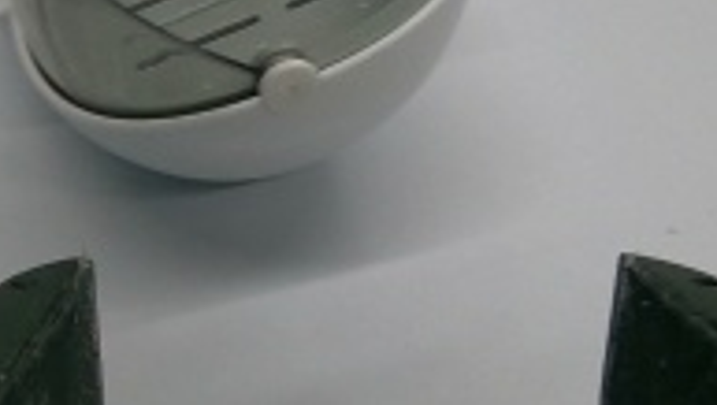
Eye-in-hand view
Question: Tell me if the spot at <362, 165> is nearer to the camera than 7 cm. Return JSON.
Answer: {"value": false}

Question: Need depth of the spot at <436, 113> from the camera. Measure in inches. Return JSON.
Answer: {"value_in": 8}

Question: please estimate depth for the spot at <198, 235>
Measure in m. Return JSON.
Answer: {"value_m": 0.17}

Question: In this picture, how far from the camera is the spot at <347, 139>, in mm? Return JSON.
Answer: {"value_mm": 156}

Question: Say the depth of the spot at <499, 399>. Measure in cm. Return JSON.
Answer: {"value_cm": 16}

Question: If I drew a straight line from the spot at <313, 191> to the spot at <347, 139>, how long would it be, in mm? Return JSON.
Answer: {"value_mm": 27}

